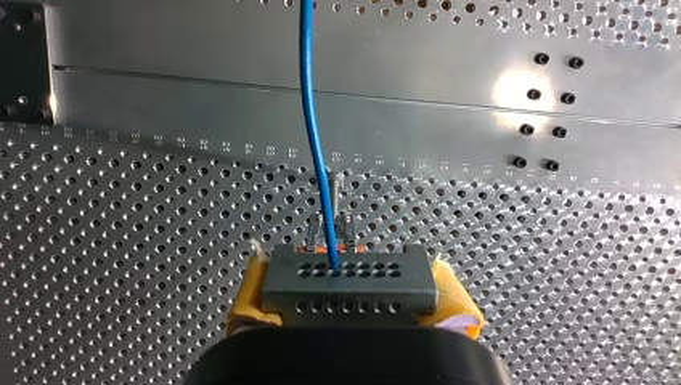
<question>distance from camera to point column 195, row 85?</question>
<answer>about 420 mm</answer>
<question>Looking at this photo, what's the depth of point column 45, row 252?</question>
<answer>about 464 mm</answer>
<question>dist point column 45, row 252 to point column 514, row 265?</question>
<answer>about 453 mm</answer>
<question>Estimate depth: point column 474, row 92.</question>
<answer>about 424 mm</answer>
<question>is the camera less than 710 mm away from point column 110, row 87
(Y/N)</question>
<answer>Y</answer>
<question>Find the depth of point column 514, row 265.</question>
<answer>about 475 mm</answer>
